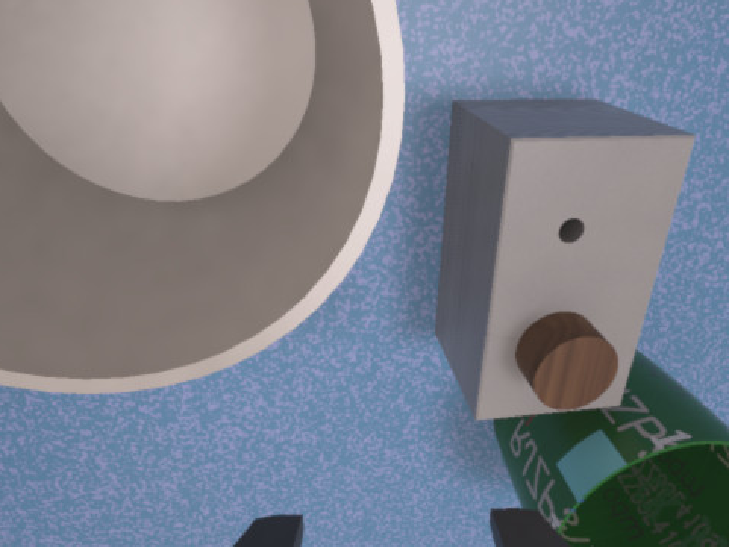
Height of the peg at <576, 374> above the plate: 1 cm
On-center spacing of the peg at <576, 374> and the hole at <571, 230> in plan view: 3 cm
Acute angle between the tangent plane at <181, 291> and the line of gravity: 3 degrees
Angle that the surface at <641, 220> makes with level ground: 0 degrees
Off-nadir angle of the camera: 27 degrees
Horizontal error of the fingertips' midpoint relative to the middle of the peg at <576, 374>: 5 cm
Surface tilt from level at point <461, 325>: 90 degrees
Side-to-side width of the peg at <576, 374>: 2 cm
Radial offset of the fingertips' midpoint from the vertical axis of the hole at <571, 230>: 6 cm
